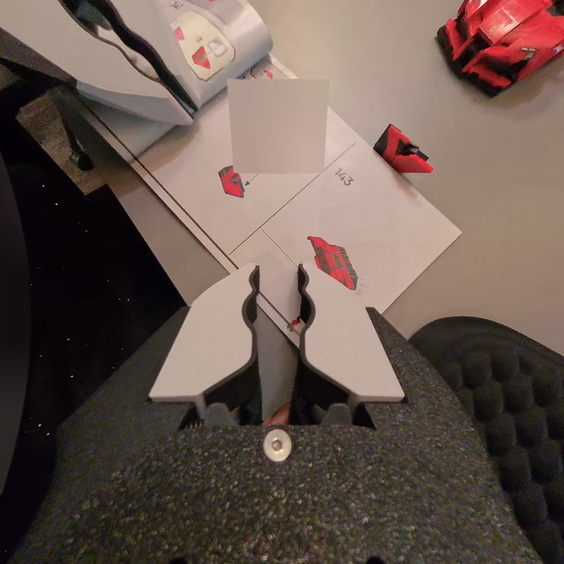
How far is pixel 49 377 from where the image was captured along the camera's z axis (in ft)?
0.48

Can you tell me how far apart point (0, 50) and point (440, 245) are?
234mm

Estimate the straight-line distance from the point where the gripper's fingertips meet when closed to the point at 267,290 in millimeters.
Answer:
16

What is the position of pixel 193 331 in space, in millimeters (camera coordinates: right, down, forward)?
(-31, 17, 82)

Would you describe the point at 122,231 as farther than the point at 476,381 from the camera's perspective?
Yes

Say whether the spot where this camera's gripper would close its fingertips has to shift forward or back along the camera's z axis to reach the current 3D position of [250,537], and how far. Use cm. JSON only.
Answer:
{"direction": "back", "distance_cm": 10.6}

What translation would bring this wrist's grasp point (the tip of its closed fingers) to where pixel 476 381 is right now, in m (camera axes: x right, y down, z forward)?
(0.101, 0.060, -0.024)

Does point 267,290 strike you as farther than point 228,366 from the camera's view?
Yes

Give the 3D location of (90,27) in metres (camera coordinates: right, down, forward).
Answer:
(-0.110, -0.146, 0.136)

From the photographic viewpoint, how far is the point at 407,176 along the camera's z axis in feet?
0.52

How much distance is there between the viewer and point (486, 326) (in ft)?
0.42

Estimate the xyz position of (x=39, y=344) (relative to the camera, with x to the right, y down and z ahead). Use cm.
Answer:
(-15.2, 3.9, 14.9)

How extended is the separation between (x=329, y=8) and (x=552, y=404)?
291mm

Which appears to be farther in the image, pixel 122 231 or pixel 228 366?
pixel 122 231

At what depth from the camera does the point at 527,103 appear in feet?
0.55

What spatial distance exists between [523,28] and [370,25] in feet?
0.31

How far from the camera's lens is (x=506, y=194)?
157 mm

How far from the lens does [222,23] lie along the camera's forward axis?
14.9cm

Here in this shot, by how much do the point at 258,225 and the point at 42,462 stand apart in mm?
191

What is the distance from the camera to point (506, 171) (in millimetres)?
159

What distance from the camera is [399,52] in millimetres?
172

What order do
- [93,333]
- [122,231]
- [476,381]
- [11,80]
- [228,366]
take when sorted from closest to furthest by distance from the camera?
[228,366]
[476,381]
[93,333]
[122,231]
[11,80]

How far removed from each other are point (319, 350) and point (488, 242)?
0.15m

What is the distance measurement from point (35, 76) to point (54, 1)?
31mm

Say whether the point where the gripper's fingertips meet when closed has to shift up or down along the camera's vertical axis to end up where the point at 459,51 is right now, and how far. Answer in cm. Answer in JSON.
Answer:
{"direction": "up", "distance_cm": 14.9}

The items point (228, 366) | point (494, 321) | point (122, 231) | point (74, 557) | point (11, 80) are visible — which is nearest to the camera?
point (74, 557)

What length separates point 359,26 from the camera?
0.17 metres
